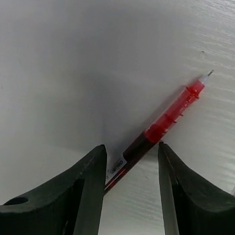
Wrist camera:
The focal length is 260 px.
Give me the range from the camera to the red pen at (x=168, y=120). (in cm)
14.3 centimetres
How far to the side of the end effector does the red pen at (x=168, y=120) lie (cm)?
Right by 2.0 centimetres
